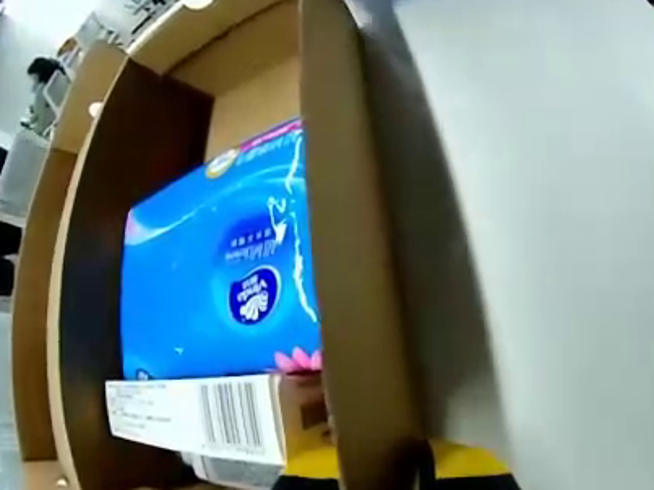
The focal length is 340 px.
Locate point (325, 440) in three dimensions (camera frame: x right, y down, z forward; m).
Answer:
(-0.002, 0.060, 0.094)

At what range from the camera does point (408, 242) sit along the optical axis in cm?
15.6

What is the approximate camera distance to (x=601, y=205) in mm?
119

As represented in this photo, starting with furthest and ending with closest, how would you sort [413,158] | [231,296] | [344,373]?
[413,158] → [231,296] → [344,373]

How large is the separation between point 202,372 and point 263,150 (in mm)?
88

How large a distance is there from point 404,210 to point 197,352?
11.3 centimetres

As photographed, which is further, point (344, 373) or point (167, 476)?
point (167, 476)

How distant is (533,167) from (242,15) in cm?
20.7

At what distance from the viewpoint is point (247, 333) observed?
11.0cm

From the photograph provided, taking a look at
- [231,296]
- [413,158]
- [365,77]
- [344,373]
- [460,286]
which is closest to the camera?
[344,373]

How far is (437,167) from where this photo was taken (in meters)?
0.16

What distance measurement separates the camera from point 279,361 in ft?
0.35

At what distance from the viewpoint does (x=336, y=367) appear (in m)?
0.07

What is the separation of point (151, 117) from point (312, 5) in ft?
0.51

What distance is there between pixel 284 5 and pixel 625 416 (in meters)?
0.30

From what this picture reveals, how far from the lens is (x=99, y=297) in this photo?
0.521 feet

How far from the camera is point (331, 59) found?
0.13 m

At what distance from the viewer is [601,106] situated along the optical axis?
0.424 ft

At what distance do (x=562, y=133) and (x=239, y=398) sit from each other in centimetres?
18.3

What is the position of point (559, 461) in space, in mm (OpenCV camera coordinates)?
(94, 88, 96)

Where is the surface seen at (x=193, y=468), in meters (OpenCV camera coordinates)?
(-0.079, 0.117, 0.149)

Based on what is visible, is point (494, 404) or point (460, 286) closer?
point (494, 404)

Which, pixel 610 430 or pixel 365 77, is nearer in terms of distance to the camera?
pixel 610 430
